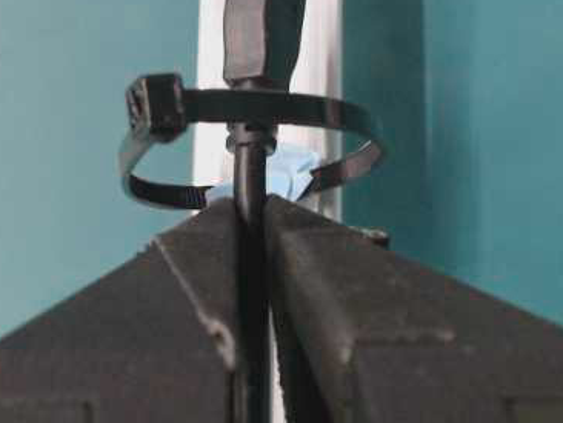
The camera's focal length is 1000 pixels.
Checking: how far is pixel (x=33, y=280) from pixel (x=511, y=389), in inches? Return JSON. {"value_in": 6.3}
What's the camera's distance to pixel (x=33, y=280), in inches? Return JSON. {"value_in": 8.6}
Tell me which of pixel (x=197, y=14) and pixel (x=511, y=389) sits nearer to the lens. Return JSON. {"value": "pixel (x=511, y=389)"}
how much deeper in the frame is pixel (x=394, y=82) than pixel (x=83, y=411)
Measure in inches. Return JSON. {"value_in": 6.4}
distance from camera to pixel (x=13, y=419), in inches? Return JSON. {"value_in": 2.7}
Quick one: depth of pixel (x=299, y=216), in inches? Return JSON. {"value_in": 5.3}
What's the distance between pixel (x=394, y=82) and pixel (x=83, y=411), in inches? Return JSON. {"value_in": 6.8}
